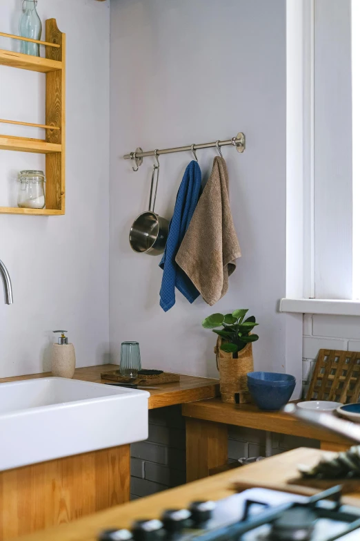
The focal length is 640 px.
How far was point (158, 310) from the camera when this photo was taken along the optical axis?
98.7 inches

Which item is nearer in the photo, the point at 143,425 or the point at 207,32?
the point at 143,425

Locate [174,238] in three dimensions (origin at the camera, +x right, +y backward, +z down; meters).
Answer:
(-0.02, -2.27, -0.11)

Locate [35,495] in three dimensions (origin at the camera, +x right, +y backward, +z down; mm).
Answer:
(-372, -1646, 579)

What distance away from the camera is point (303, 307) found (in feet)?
6.72

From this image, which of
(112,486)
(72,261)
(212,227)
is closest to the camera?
(112,486)

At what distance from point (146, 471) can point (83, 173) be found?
1.23 m

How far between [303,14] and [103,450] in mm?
1565

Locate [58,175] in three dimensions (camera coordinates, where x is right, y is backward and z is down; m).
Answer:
(-0.45, -2.36, -0.35)

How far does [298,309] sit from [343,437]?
4.12 feet

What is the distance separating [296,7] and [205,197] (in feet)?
2.31

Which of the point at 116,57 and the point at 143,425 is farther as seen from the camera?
the point at 116,57

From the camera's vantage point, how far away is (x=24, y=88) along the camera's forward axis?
7.83 feet

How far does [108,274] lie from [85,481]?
110 centimetres

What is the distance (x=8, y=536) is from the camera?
1.58 m

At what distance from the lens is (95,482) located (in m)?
1.79

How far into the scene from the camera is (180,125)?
244 cm

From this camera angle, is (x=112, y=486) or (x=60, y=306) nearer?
(x=112, y=486)

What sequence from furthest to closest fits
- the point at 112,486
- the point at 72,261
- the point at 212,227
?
the point at 72,261 → the point at 212,227 → the point at 112,486

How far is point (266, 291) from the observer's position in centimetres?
216

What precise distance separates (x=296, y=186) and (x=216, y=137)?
361 millimetres

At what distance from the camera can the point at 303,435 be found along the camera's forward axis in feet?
5.93

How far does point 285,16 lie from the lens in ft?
6.89
